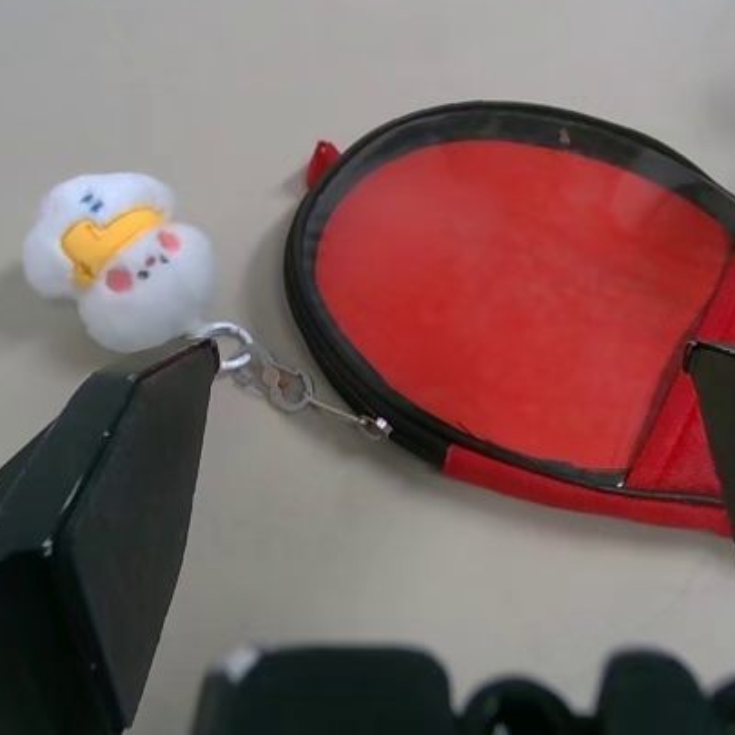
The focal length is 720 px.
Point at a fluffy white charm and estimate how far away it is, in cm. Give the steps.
Pixel: (107, 249)
Edges: (50, 195), (204, 325)
Apparent span = sqrt((204 - 50)^2 + (325 - 195)^2) = 202 px
Real span: about 5.9 cm
Depth = focal length * real span / apparent span = 720 * 5.9 / 202 = 21.0 cm
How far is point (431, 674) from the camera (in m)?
0.056
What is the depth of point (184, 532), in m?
0.087
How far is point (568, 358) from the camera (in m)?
0.224
